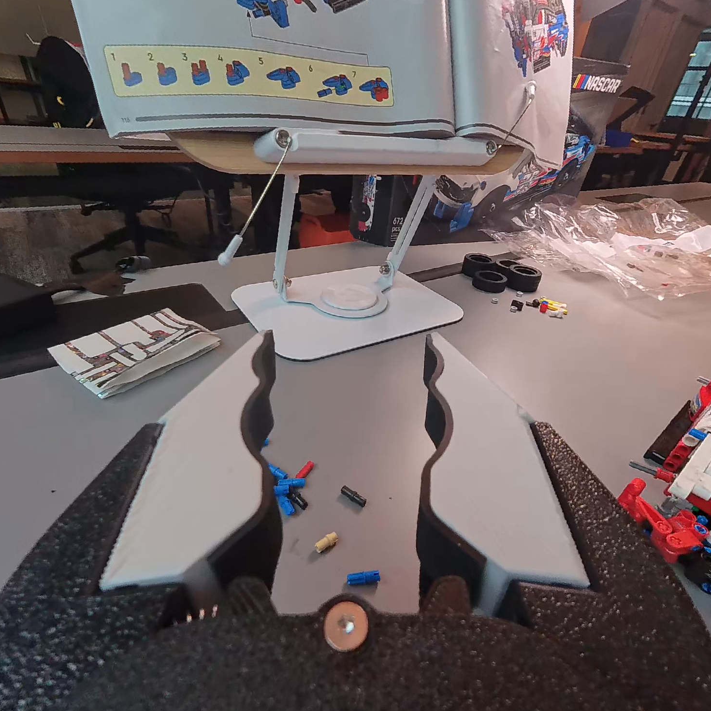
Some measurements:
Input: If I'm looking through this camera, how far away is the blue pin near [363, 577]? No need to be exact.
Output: 0.18 meters.
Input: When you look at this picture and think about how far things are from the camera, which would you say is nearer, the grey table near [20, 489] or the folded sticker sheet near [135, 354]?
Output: The grey table.
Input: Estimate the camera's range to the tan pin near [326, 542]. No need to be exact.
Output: 0.20 meters.
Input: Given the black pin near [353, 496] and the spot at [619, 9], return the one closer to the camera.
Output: The black pin near [353, 496].
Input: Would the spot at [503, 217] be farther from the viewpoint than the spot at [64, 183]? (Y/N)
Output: N.
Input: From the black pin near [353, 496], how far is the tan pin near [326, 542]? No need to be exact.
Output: 0.03 meters.
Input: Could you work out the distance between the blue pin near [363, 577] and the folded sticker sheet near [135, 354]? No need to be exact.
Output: 0.25 meters.
